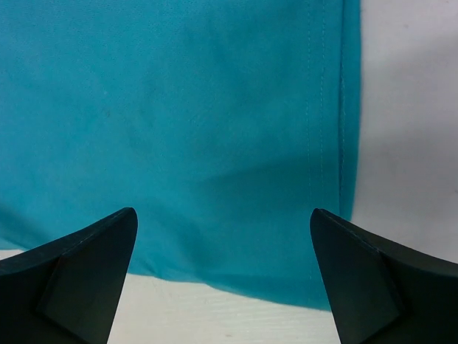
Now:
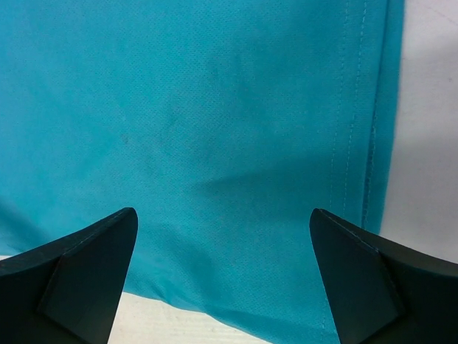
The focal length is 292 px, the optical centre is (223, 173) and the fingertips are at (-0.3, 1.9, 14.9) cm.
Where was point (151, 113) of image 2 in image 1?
[131, 84]
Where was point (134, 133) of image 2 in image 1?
[115, 106]
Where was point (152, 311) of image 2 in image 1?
[143, 290]
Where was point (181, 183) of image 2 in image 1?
[165, 154]
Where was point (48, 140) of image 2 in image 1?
[30, 123]
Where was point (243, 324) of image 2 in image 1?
[235, 288]
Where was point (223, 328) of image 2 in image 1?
[215, 298]
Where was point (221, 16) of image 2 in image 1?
out of view
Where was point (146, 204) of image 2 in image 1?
[132, 178]
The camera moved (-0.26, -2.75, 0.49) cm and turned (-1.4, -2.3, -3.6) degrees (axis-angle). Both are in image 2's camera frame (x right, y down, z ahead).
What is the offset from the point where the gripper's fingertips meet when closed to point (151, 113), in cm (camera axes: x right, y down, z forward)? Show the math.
In image 1: (131, 84)
Lens distortion: small
Corrected for the turn = (131, 84) rotated by (1.4, 2.3, 3.6) degrees = (149, 72)
Disparity in y = 72 - 113 = -41 px
Pixels from centre = 72 - 173 = -101 px
Depth = (focal length · move down - pixels from centre · move ahead) / disparity = (292 · (-2.75) - (-101) · 0.49) / (-41) = (-803 - (-49.49)) / (-41) = -753.51 / (-41) = 18.4 cm
Right of the camera = (x - centre x) · depth / focal length = (151 - 223) · 18.4 / 292 = -4.5 cm
Down from the camera = (y - centre y) · depth / focal length = (113 - 173) · 18.4 / 292 = -3.8 cm
Offset = (right, down, depth) - fingertips = (-4.5, -3.8, 18.4) - (-0.3, 1.9, 14.9) = (-4.2, -5.7, 3.5) cm
Would closing now pinch that exact spot? no
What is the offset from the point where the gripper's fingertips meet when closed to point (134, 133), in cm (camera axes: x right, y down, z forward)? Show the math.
In image 1: (115, 106)
Lens distortion: small
Corrected for the turn = (115, 106) rotated by (1.4, 2.3, 3.6) degrees = (132, 93)
Disparity in y = 93 - 133 = -40 px
Pixels from centre = 93 - 173 = -80 px
Depth = (focal length · move down - pixels from centre · move ahead) / disparity = (292 · (-2.75) - (-80) · 0.49) / (-40) = (-803 - (-39.2)) / (-40) = -763.8 / (-40) = 19.1 cm
Right of the camera = (x - centre x) · depth / focal length = (134 - 223) · 19.1 / 292 = -5.8 cm
Down from the camera = (y - centre y) · depth / focal length = (133 - 173) · 19.1 / 292 = -2.6 cm
Offset = (right, down, depth) - fingertips = (-5.8, -2.6, 19.1) - (-0.3, 1.9, 14.9) = (-5.5, -4.5, 4.2) cm
Would closing now pinch that exact spot? no
